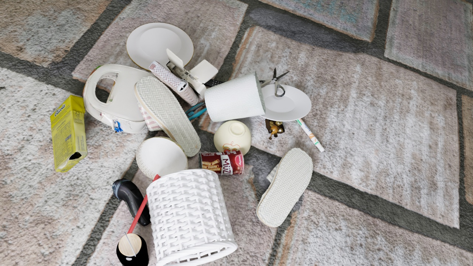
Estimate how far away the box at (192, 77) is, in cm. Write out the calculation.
Edge pixels: (166, 49), (206, 88)
True span across the line of sight ≈ 17.2 cm
Span in pixels = √((206 - 166)² + (88 - 49)²) = 56 px
Focal length ≈ 340 px
Depth = focal length · true span / span in pixels = 340 · 17.2 / 56 = 104.4 cm
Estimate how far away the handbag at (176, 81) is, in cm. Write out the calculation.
Edge pixels: (151, 63), (198, 102)
True span across the line of sight ≈ 18.1 cm
Span in pixels = √((198 - 151)² + (102 - 63)²) = 61 px
Depth = focal length · true span / span in pixels = 340 · 18.1 / 61 = 100.9 cm
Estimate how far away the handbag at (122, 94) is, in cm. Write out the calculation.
Edge pixels: (89, 76), (153, 76)
True span across the line of sight ≈ 18.9 cm
Span in pixels = 153 - 89 = 64 px
Depth = focal length · true span / span in pixels = 340 · 18.9 / 64 = 100.4 cm
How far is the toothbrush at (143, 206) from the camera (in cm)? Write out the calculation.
Edge pixels: (158, 174), (128, 233)
True span across the line of sight ≈ 16.7 cm
Span in pixels = √((158 - 128)² + (233 - 174)²) = 66 px
Depth = focal length · true span / span in pixels = 340 · 16.7 / 66 = 86.0 cm
